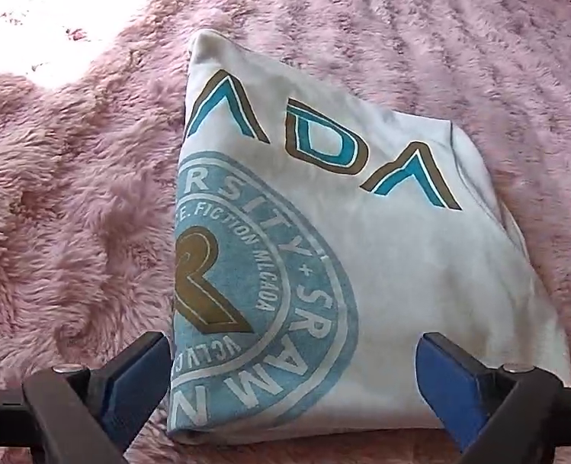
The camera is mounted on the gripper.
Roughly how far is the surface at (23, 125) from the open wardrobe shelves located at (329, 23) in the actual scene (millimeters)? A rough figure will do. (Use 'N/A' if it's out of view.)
N/A
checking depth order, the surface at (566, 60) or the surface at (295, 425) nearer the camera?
the surface at (295, 425)
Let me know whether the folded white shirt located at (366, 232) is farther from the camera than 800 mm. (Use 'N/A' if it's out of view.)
no
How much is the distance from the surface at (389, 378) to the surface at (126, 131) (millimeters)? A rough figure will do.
257 mm
